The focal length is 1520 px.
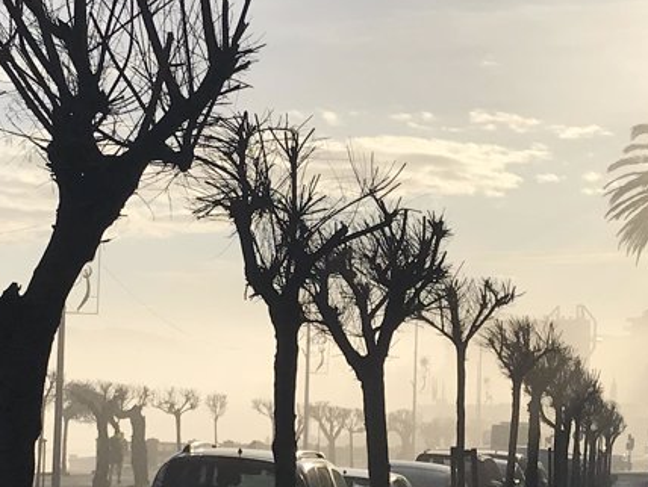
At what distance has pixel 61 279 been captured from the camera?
9.11 m

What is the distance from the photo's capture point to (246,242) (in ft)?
37.2

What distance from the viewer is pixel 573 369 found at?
47712 millimetres

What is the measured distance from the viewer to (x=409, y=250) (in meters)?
16.5

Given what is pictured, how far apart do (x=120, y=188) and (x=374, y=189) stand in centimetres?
608

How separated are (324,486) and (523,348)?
14997mm

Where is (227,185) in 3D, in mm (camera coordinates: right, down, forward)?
(-792, -479, 12500)

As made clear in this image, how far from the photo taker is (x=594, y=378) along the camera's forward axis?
191ft

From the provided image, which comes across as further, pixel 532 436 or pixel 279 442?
pixel 532 436

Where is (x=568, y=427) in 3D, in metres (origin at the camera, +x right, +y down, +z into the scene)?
(5.96, 4.48, 36.91)

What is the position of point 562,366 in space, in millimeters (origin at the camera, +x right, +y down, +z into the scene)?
(6221, 3220, 39556)

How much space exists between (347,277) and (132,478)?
62022 millimetres

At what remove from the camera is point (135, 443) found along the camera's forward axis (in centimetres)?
5851

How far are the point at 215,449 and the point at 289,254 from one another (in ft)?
12.9

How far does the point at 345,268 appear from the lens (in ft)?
52.6

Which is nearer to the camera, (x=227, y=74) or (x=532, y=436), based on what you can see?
(x=227, y=74)

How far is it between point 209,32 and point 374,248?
7951mm

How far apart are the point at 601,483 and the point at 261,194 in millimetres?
61588

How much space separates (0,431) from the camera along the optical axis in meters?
8.76

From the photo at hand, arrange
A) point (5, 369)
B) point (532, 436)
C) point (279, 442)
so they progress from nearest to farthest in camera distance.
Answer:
point (5, 369), point (279, 442), point (532, 436)

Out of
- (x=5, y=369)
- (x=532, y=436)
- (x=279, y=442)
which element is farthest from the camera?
(x=532, y=436)

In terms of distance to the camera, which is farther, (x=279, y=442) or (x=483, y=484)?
(x=483, y=484)

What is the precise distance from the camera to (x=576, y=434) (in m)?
43.1
